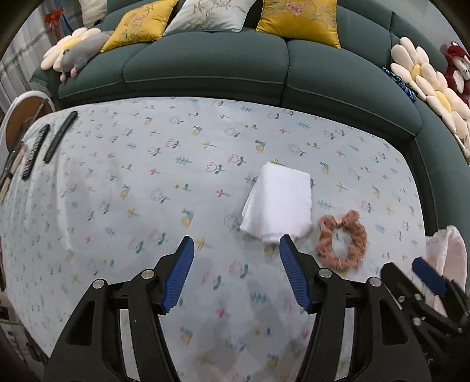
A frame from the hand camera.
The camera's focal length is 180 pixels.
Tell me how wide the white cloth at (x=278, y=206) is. 7.4 cm
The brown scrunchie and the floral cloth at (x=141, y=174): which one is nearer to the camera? the brown scrunchie
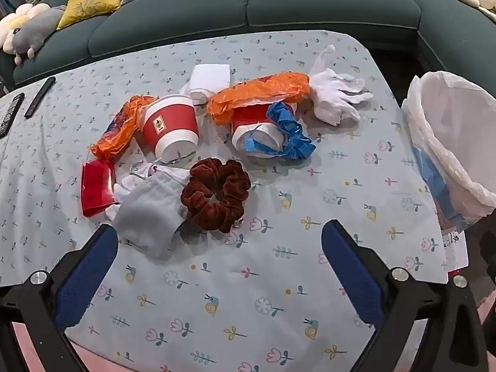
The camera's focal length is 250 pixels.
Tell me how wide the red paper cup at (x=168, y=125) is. 7.6 cm
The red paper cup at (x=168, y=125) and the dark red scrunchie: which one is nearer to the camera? the dark red scrunchie
